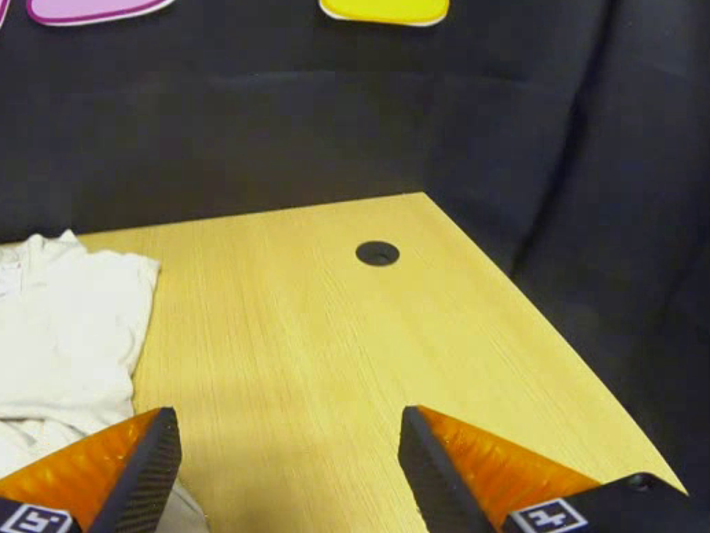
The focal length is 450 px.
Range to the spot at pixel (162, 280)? 19.0 inches.
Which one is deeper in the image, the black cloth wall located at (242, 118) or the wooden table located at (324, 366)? The black cloth wall.
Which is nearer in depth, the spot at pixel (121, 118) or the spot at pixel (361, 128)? The spot at pixel (121, 118).
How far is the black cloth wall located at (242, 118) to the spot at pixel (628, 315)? 26.0 inches.
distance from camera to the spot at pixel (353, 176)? 24.2 inches.
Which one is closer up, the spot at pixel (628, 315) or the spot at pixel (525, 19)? The spot at pixel (525, 19).
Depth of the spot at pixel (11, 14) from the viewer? 10.0 inches.
